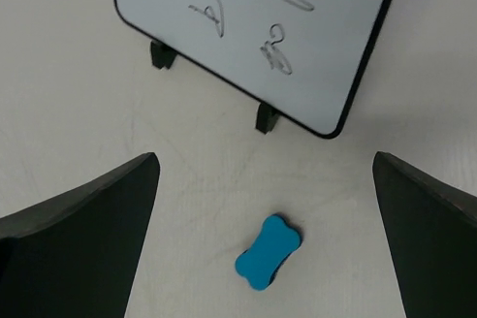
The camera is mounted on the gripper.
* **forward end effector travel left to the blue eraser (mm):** 59
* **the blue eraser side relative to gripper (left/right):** right
